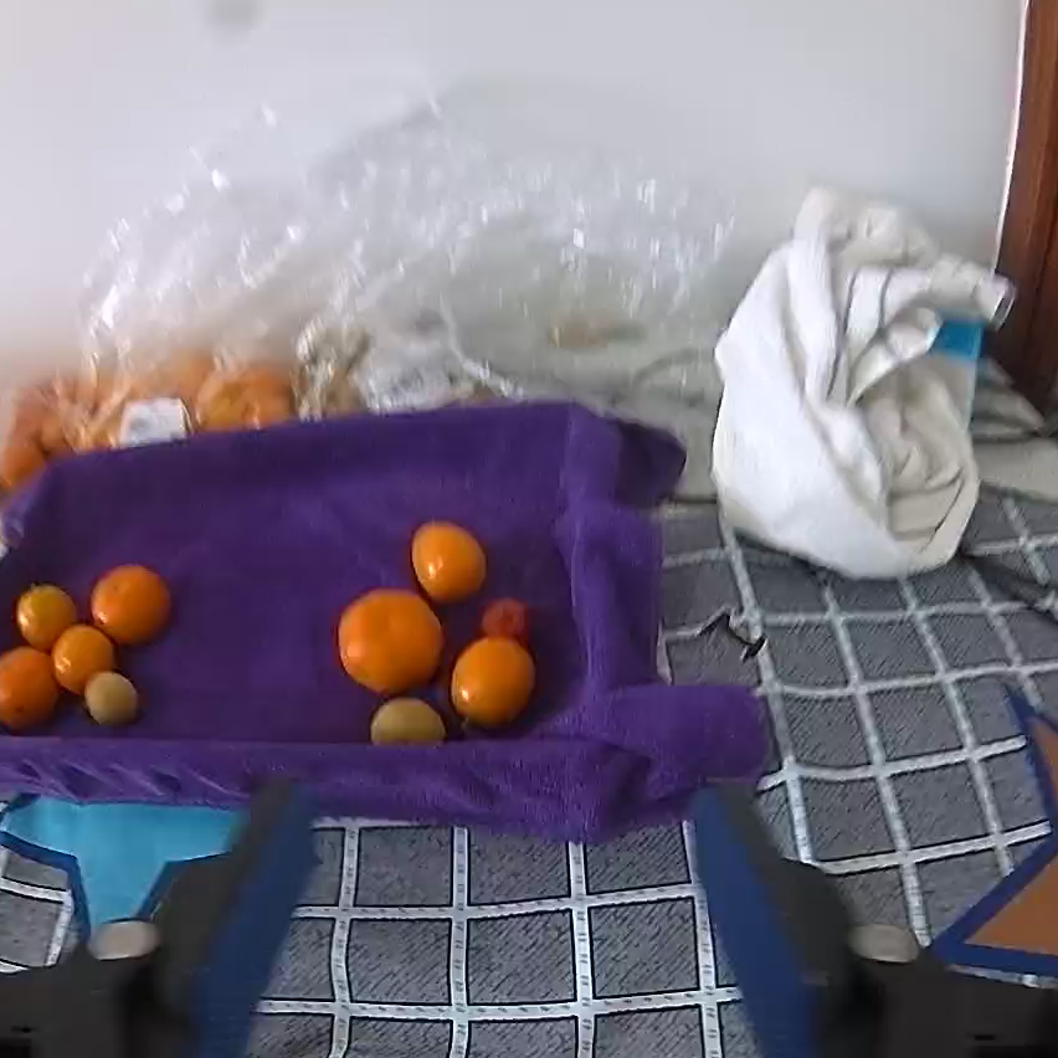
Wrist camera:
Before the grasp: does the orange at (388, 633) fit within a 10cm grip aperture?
yes
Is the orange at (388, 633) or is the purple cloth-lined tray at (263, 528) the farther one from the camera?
The purple cloth-lined tray, I'd say.
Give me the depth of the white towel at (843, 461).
Roughly 30.4cm.
